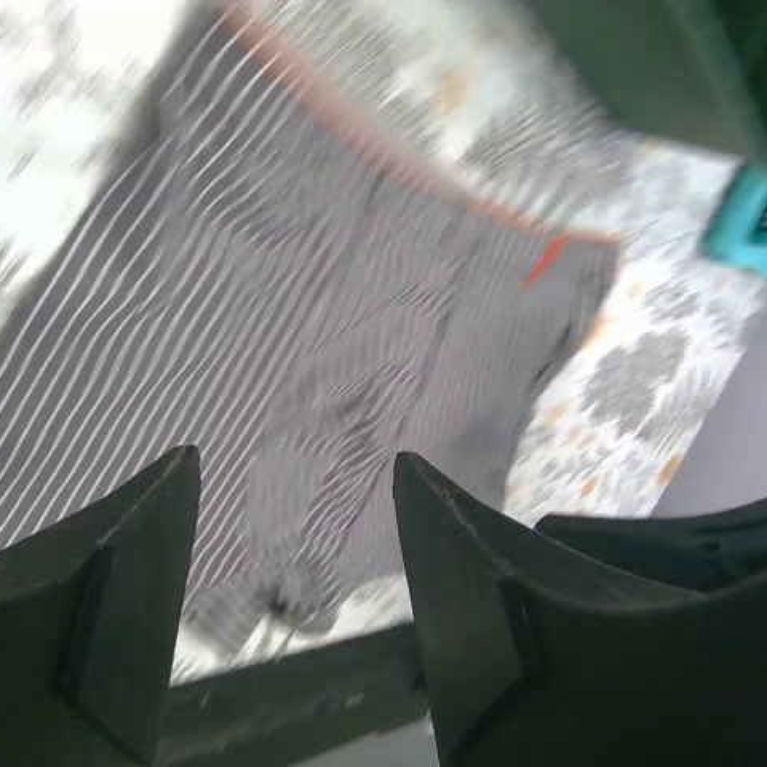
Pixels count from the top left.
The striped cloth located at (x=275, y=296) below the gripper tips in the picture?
no
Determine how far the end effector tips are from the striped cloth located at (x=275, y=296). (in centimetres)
12.6
